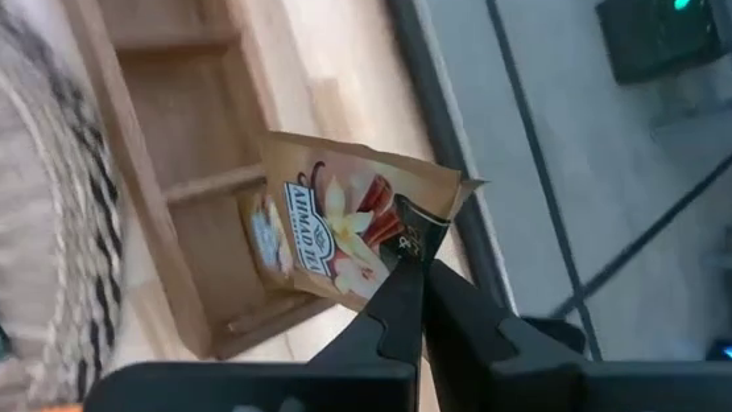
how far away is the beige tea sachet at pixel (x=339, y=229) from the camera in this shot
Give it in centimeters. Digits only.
12.6
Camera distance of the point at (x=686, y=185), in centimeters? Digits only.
268.5
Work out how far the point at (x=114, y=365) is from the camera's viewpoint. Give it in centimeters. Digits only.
22.4
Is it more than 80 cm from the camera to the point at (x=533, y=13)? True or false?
true
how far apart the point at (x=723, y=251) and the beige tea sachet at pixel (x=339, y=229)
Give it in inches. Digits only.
143.9
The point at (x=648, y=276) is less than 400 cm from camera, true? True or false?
true
